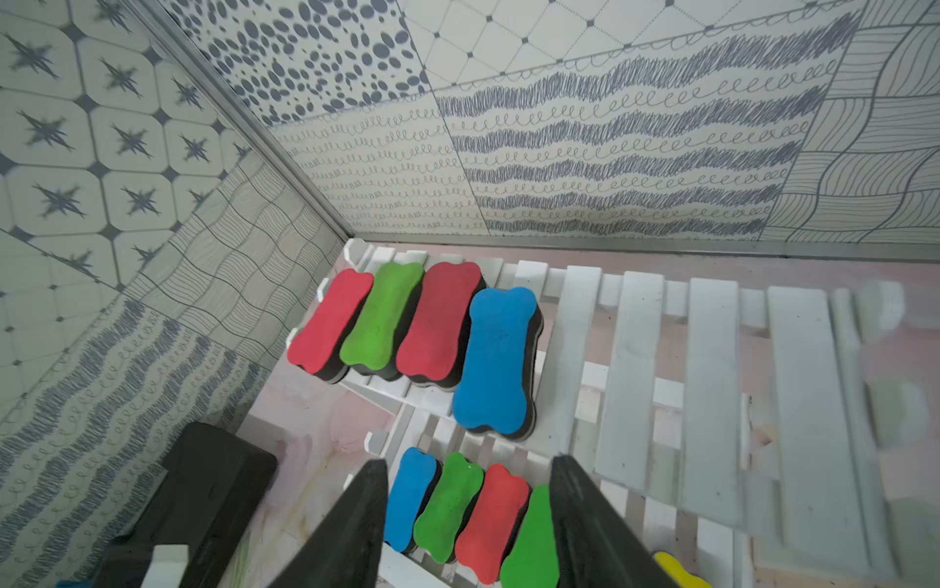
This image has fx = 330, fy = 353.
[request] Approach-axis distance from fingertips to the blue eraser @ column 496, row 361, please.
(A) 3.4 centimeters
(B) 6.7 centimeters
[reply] (B)
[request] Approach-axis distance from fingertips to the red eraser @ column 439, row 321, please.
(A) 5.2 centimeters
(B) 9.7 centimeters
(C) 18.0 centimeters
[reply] (B)
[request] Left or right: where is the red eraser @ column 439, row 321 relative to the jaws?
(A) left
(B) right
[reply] (A)
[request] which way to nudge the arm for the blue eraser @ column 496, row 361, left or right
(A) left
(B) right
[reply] (B)
